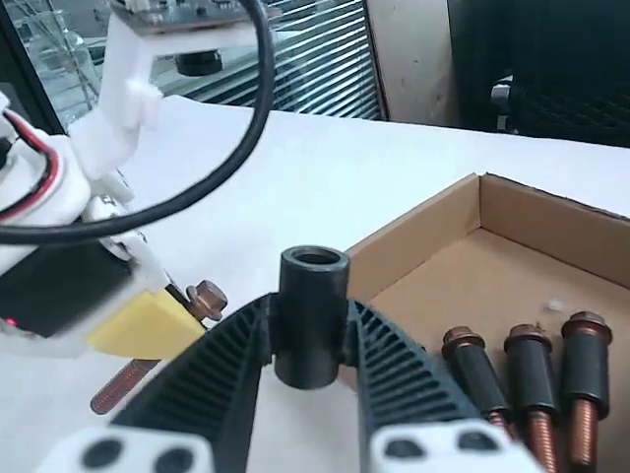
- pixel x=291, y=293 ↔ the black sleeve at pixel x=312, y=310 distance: 0.3 inches.
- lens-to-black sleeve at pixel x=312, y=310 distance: 4.6 inches.
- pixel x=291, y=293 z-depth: 4.7 inches.
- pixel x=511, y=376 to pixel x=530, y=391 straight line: 0.7 inches.
